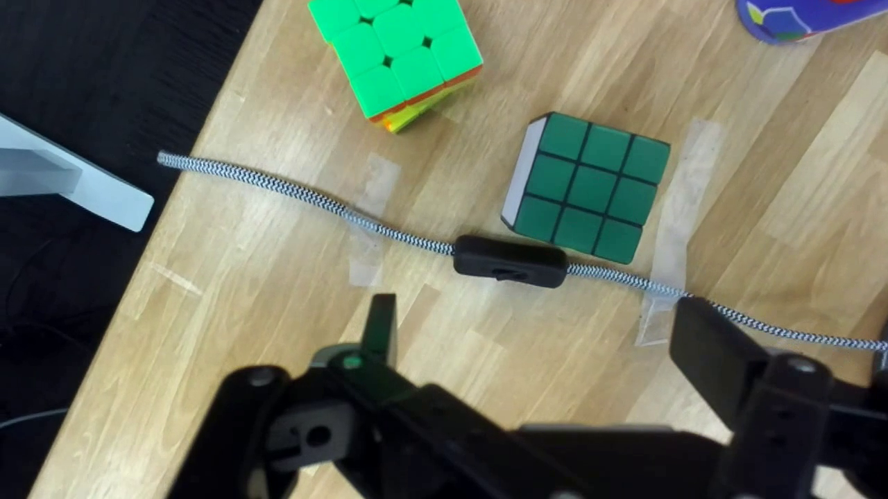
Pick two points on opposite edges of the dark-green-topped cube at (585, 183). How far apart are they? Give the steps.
True span: about 5.3 cm
Edge pixels: (567, 246), (602, 125)
Apparent span = sqrt((602 - 567)^2 + (246 - 125)^2) = 126 px
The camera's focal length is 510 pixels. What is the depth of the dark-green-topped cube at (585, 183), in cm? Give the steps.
Distance from the camera = focal length * true span / apparent span = 510 * 5.3 / 126 = 21.5 cm
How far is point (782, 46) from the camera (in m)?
0.26
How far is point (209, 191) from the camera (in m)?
0.28
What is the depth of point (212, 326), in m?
0.29
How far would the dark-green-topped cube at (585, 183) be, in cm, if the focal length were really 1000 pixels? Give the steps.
Distance from the camera = focal length * true span / apparent span = 1000 * 5.3 / 126 = 42.1 cm
